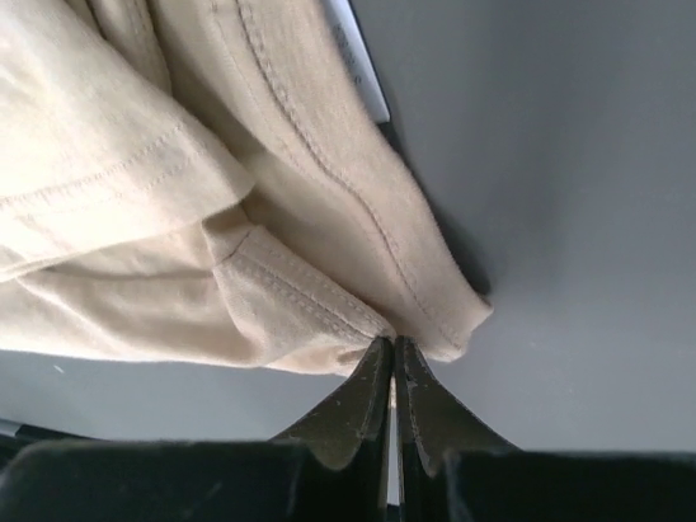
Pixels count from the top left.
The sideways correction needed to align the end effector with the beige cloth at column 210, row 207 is 5 cm left.
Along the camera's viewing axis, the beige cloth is 13 cm out.
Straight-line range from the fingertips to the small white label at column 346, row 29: 9 cm.
